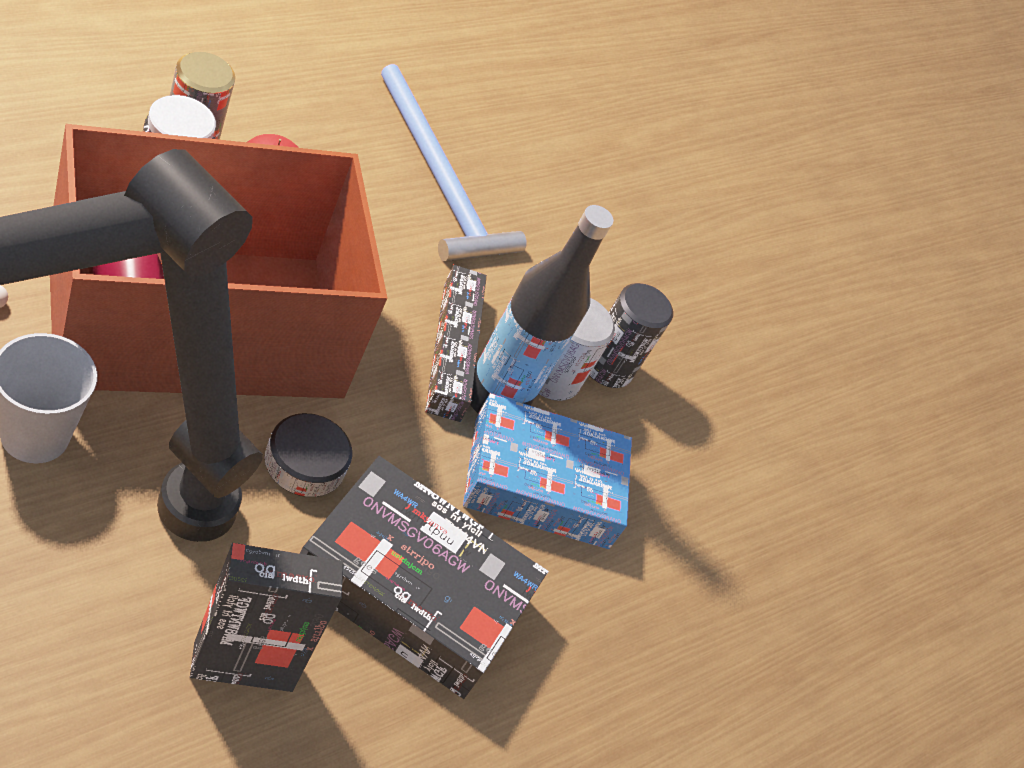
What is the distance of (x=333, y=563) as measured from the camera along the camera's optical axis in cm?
118.9

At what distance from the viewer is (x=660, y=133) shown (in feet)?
6.598

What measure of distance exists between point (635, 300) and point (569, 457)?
205 mm

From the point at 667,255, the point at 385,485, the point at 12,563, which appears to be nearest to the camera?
the point at 12,563

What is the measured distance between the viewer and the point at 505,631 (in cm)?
135.1

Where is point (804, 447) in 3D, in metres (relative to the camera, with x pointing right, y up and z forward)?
(0.357, -0.077, 1.729)

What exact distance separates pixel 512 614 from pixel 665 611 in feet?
0.709

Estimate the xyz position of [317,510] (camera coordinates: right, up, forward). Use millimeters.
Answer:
(-196, -128, 1432)

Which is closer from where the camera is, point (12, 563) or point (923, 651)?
point (12, 563)

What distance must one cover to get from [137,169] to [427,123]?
18.24 inches

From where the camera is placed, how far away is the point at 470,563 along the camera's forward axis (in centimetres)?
138.4

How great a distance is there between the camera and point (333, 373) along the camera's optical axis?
1489 millimetres

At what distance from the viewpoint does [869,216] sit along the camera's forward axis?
2.064 m

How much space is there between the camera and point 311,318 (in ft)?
4.614

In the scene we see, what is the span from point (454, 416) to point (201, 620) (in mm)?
378

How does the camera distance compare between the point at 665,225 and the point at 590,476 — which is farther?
the point at 665,225

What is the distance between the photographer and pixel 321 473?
1418 millimetres
